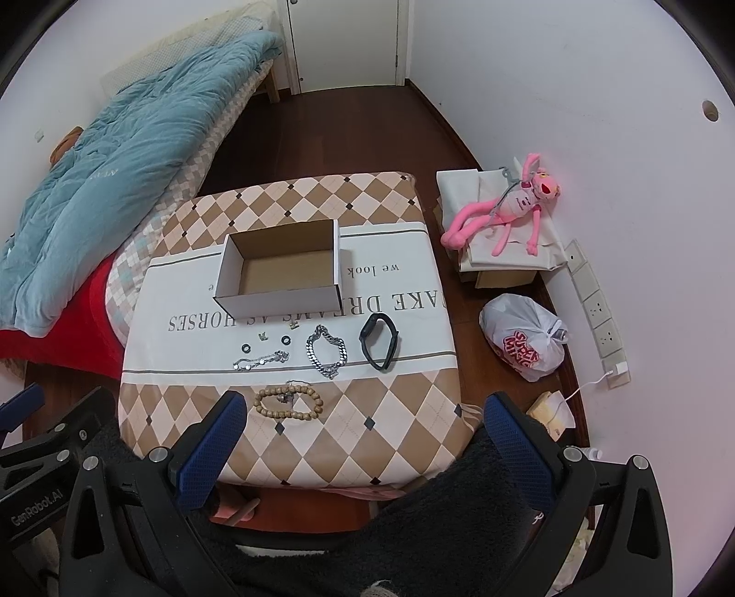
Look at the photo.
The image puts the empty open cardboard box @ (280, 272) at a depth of 452mm.
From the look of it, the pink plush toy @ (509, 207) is 774mm from the camera.
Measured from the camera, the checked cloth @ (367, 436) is 342mm away.
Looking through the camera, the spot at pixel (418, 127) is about 1456mm away.
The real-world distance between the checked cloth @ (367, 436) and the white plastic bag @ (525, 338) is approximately 551mm.
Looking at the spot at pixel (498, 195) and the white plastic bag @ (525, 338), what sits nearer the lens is the white plastic bag @ (525, 338).
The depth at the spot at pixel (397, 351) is 393mm.
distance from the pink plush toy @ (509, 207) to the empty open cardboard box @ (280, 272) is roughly 731mm
